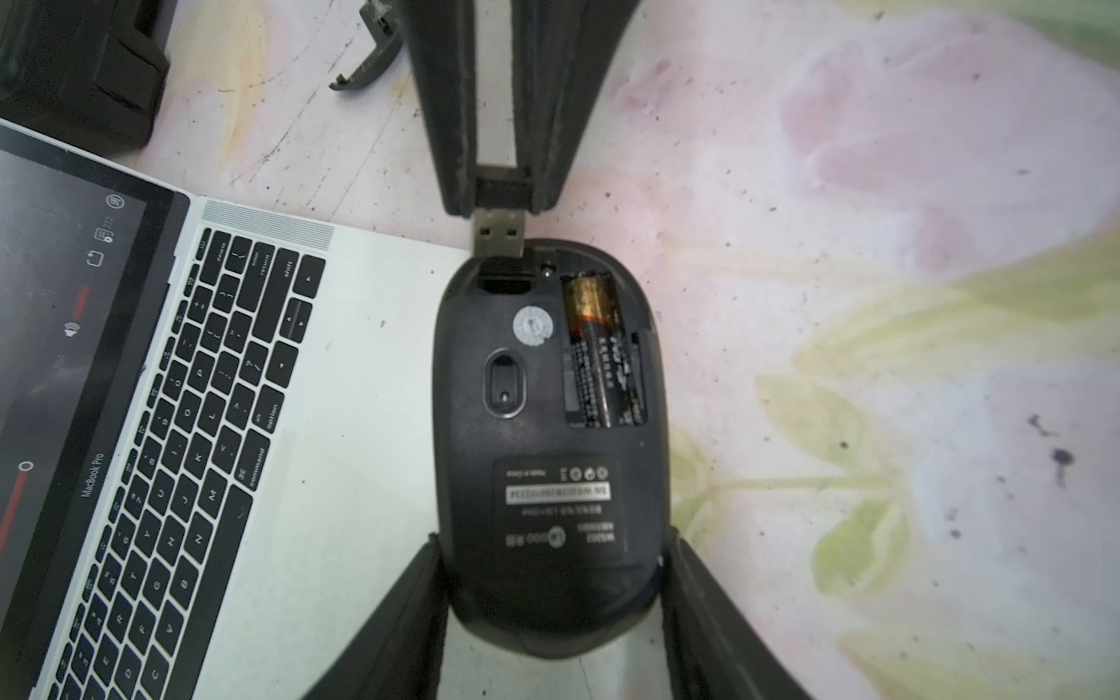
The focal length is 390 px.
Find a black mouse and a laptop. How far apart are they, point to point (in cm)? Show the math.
Black mouse: pixel (545, 485), depth ≈ 8.5 cm
Laptop: pixel (364, 394), depth ≈ 15.1 cm
Difference in the image plane ≈ 7.2 cm
Depth difference = 15.1 - 8.5 = 6.6 cm
Distance = sqrt(difference in the image plane^2 + depth difference^2) = sqrt(7.2^2 + 6.6^2) = 9.8 cm
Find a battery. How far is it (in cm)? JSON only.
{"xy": [597, 352], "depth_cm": 9.3}
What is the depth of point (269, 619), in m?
0.153
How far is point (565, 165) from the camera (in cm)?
7.6
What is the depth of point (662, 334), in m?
0.122
